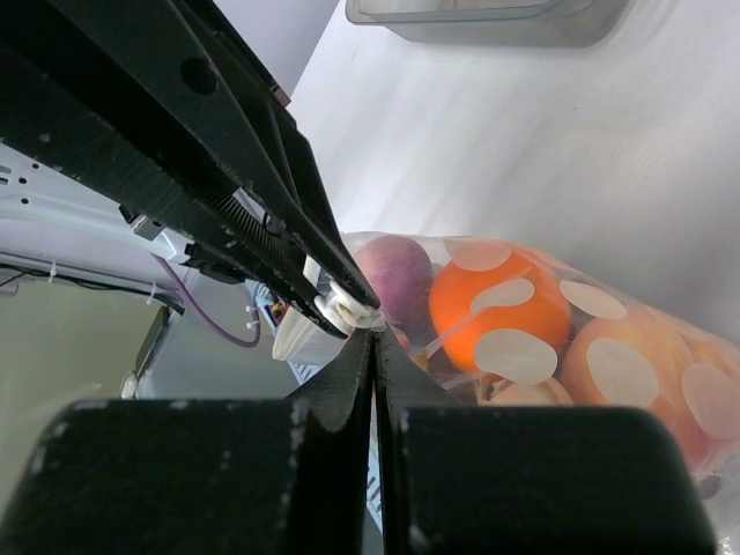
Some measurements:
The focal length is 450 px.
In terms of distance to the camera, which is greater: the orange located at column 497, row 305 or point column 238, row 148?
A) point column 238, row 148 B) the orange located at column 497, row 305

B

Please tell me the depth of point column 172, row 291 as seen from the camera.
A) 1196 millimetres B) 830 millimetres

B

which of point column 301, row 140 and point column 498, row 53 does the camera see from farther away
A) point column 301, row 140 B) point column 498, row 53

B

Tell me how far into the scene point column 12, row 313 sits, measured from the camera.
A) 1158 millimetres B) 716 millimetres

B

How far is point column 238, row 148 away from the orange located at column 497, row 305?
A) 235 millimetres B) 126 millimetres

B

